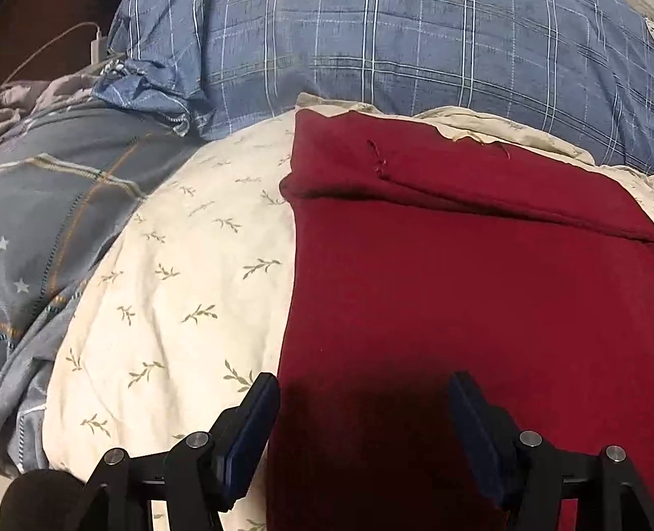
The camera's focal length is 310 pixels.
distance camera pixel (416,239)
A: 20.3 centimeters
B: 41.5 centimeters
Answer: A
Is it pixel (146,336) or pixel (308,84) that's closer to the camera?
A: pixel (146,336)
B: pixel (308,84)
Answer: A
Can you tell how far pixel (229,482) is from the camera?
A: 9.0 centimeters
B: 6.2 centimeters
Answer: B
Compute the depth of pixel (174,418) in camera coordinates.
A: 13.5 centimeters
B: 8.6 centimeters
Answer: A
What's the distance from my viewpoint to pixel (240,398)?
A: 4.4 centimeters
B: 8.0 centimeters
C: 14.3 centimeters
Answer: C
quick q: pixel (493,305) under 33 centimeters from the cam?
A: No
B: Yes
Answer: B
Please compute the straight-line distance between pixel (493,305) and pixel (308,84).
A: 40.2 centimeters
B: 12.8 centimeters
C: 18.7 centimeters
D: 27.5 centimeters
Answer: A
